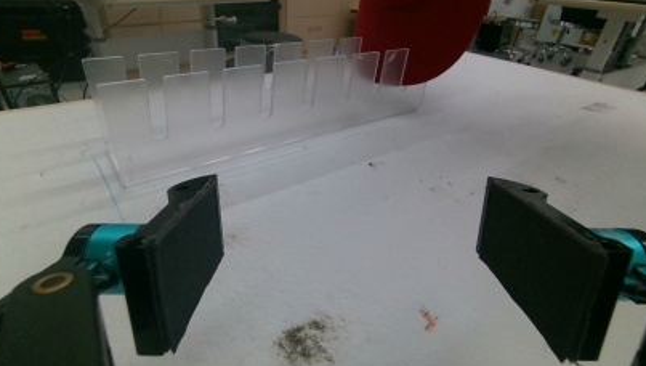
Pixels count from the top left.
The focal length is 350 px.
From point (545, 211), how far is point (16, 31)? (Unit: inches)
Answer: 112
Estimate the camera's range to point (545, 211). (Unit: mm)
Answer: 80
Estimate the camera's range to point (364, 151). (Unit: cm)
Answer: 29
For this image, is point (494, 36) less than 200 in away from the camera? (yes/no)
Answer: Yes.
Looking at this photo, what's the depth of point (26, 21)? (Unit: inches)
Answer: 79
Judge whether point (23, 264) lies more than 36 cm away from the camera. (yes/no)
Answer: No.
